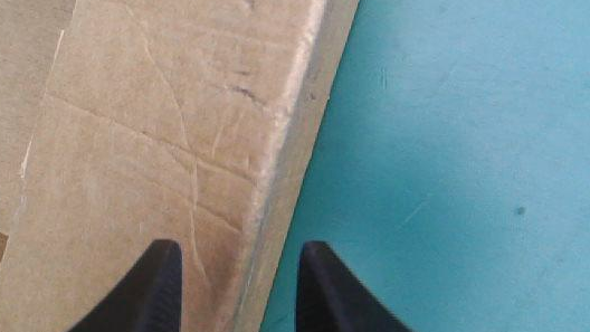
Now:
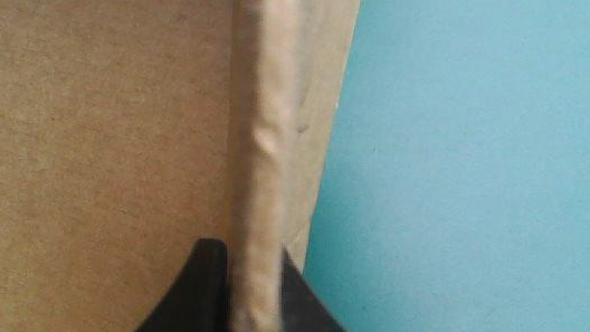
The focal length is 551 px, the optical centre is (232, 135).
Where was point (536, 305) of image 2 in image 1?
out of view
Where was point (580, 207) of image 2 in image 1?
out of view
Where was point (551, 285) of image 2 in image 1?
out of view
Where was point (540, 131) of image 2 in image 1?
out of view
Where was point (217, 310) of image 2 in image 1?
on the gripper
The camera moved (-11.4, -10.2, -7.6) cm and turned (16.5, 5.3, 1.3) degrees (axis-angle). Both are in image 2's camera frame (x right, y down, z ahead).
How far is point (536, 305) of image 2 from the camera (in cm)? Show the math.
Match in image 1: out of view, so can't triangulate
Depth ≈ 32.8 cm
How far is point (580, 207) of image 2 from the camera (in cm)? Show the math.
Match in image 1: out of view, so can't triangulate
Depth ≈ 33.9 cm
